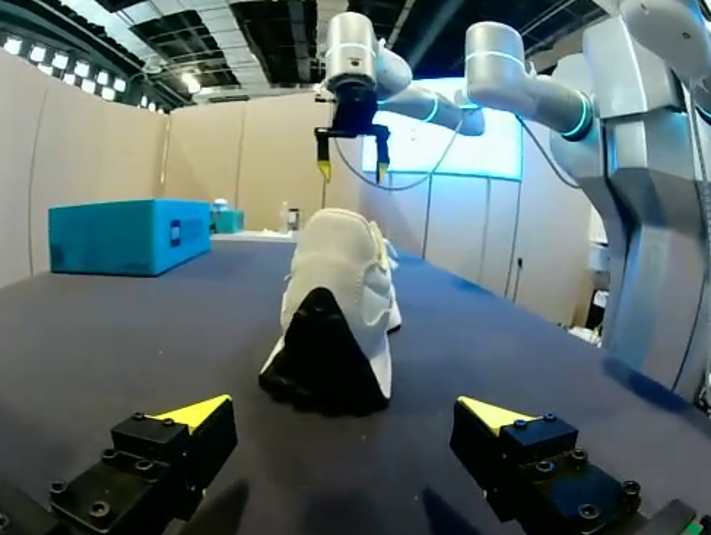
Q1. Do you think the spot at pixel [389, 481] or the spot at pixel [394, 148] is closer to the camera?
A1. The spot at pixel [389, 481] is in front.

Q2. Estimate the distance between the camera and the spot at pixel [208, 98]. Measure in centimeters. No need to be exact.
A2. That's 520 centimetres.

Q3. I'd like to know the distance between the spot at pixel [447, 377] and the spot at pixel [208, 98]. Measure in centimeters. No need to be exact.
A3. Somewhere around 689 centimetres.

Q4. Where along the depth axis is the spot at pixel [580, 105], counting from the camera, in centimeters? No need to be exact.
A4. It's roughly 47 centimetres from the lens.

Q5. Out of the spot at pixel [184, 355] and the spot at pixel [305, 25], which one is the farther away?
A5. The spot at pixel [305, 25] is deeper.

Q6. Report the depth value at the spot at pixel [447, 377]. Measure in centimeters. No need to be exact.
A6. The depth is 24 centimetres.

